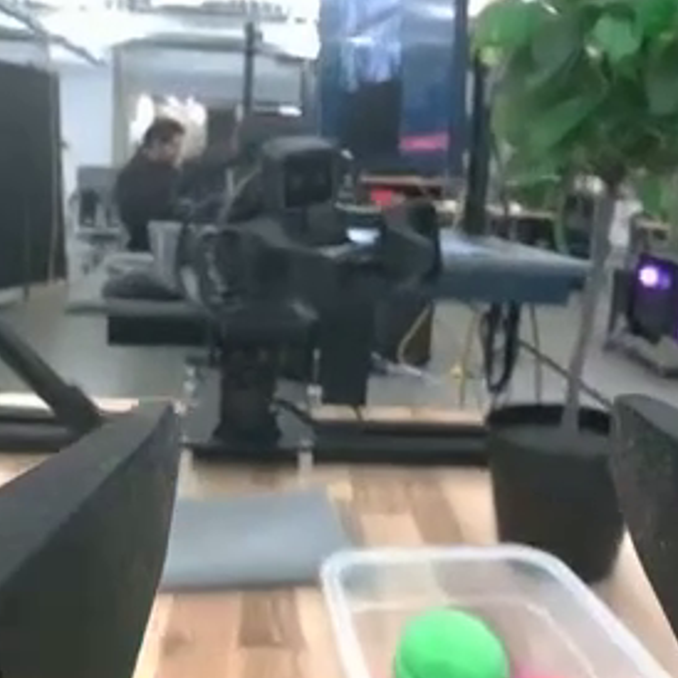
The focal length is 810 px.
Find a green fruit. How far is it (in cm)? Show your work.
Position in the image: (451, 659)
Edges: (394, 669), (508, 669)
Size in the image = 508 − 394 = 114 px
Actual size ≈ 4.8 cm
Distance from the camera = focal length × actual size ÷ size in the image = 810 × 4.8 ÷ 114 = 34.1 cm
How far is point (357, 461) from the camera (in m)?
0.75
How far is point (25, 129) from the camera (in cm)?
485.1
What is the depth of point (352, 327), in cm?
118.4
